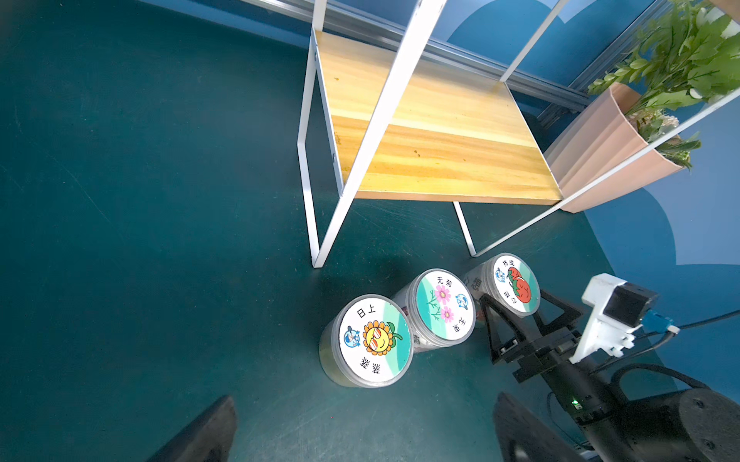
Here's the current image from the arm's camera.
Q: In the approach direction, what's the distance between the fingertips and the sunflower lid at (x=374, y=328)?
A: 126 mm.
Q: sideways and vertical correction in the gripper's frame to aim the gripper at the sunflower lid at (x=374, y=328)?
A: Right: 8 mm and down: 90 mm.
